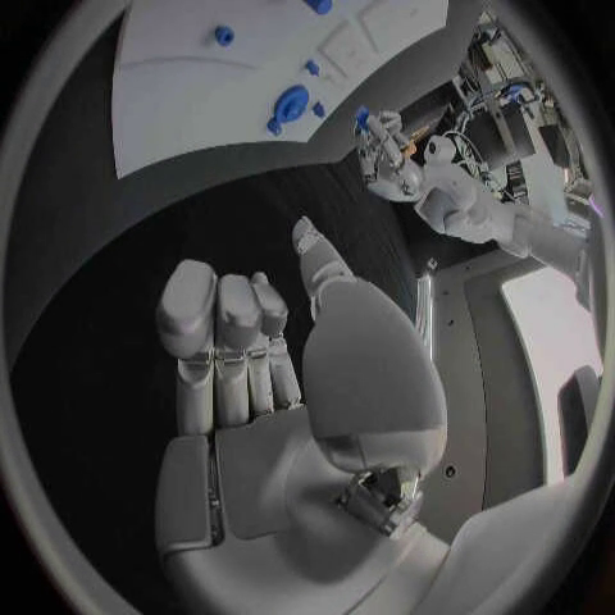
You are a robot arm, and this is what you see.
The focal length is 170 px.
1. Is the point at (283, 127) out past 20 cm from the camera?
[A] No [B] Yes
B
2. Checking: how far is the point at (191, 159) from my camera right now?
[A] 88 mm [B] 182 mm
B
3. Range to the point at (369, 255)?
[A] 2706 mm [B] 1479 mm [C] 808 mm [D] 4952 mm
B
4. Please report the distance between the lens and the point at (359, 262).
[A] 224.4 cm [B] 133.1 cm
B
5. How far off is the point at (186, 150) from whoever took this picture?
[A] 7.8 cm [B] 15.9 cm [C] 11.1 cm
B
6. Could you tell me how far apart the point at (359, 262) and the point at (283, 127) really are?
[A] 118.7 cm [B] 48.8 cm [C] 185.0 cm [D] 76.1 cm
A
